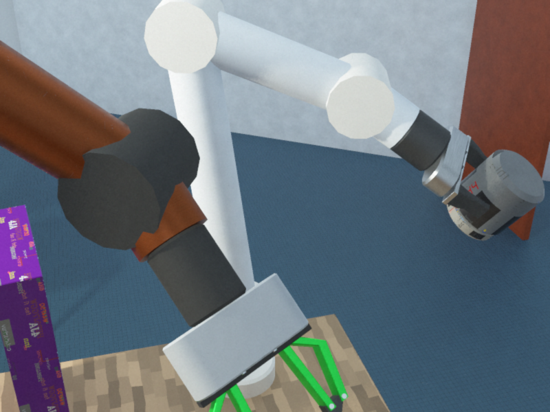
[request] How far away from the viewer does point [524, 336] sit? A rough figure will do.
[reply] 98 inches.
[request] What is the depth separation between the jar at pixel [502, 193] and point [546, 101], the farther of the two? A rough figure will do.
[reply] 76 inches.
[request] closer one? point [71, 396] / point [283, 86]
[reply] Point [283, 86].
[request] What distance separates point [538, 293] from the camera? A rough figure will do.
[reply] 107 inches.
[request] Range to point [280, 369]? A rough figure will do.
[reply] 42 inches.
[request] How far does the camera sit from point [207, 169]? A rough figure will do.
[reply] 33 inches.
